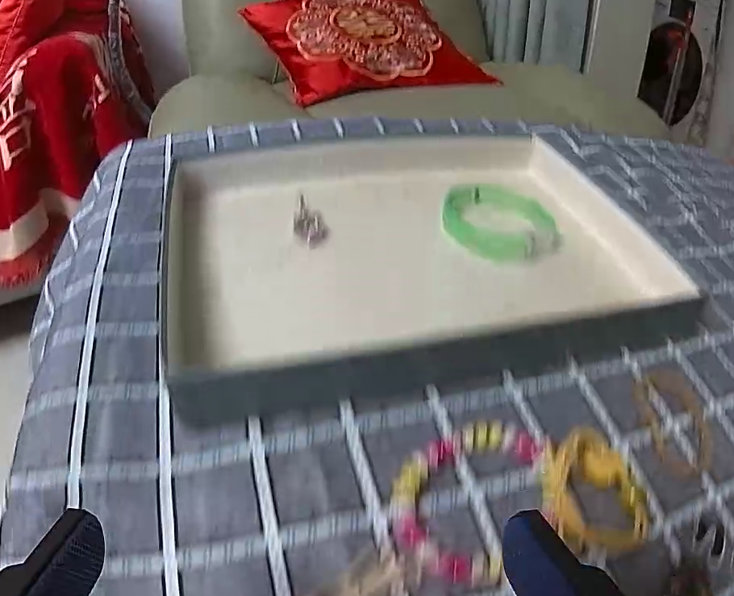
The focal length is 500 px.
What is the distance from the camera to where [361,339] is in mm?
235

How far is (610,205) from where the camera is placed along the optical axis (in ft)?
1.049

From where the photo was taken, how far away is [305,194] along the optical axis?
0.342 metres

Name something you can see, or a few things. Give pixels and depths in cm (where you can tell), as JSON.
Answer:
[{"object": "yellow bracelet", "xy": [600, 491]}, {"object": "brown ring bracelet", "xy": [673, 423]}, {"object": "cream tray", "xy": [217, 330], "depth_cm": 23.5}, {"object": "green bangle", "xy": [499, 222]}, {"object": "pink-and-yellow bead bracelet", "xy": [447, 507]}, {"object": "silver pendant", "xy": [310, 221], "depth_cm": 30.7}]

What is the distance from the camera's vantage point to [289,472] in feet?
0.597

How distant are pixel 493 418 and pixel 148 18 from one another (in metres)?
1.570

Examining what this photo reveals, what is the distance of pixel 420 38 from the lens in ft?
3.022

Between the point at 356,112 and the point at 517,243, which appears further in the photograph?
the point at 356,112

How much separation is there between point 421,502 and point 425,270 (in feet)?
0.458

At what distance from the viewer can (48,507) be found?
153 mm

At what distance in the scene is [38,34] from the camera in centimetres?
73.1

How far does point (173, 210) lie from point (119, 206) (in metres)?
0.075

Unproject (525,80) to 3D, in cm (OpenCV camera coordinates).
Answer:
(35.1, -47.8, 97.5)

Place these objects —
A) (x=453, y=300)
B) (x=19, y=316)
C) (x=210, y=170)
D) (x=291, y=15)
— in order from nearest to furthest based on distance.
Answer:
(x=453, y=300) < (x=210, y=170) < (x=291, y=15) < (x=19, y=316)

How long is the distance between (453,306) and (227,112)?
0.551 m

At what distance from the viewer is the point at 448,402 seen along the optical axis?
0.697 ft

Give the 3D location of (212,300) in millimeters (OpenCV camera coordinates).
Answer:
(-80, 0, 251)
